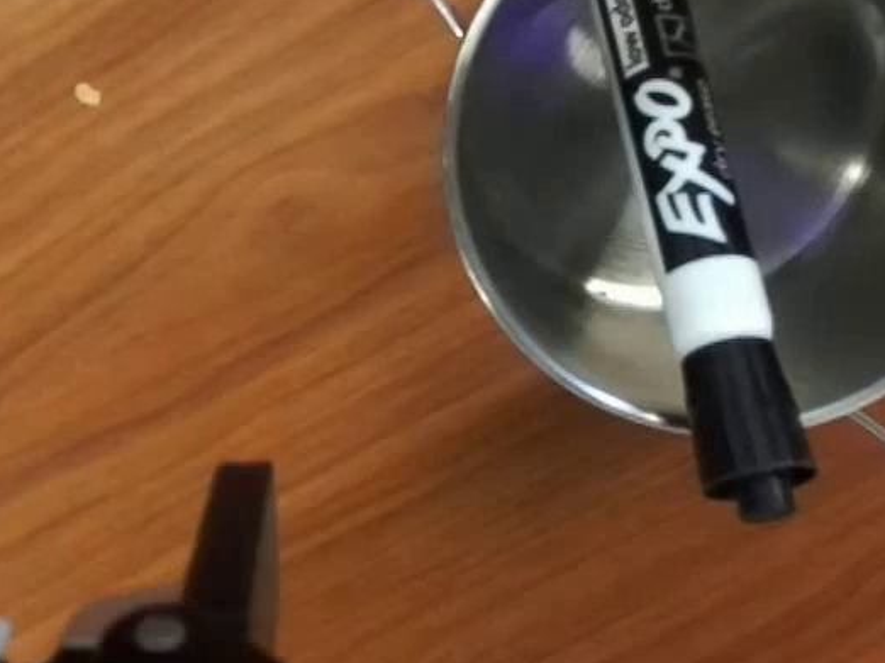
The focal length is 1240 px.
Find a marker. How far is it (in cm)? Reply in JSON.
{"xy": [745, 414], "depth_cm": 19.1}
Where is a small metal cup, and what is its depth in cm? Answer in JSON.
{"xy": [872, 46], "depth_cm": 23.4}
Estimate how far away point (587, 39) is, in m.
0.27
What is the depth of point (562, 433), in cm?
29.5
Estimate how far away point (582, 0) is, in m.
0.26
